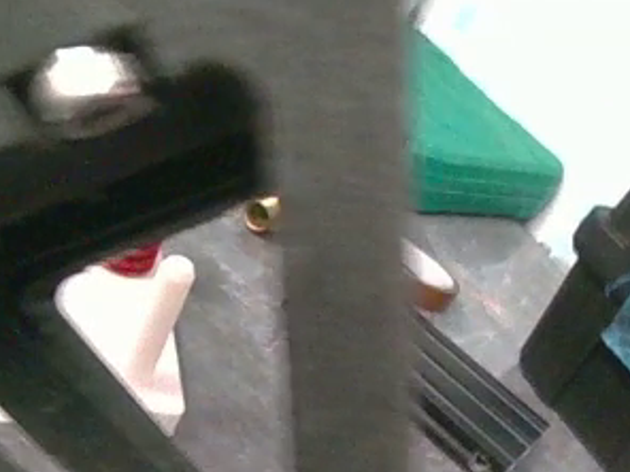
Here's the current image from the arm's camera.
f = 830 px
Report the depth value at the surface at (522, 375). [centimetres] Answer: around 50.0 centimetres
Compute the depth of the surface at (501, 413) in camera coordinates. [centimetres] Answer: around 42.8 centimetres
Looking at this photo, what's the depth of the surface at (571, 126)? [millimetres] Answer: around 713 millimetres
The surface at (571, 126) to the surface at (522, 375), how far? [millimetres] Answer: around 295 millimetres
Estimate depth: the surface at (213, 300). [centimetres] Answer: around 43.8 centimetres
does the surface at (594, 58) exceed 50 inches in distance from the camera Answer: nope
